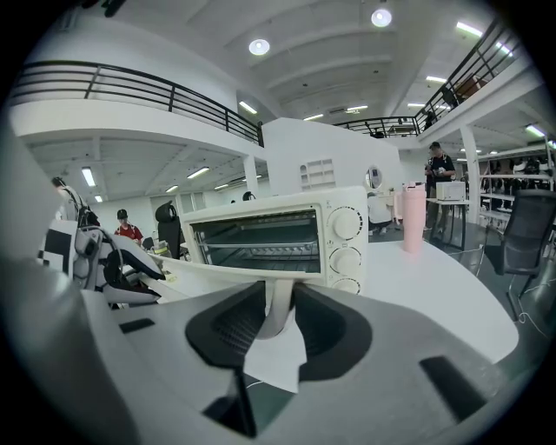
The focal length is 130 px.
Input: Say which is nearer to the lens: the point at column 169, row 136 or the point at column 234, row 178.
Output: The point at column 169, row 136
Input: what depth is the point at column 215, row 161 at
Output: 3.73 meters
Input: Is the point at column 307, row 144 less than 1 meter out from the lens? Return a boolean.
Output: False
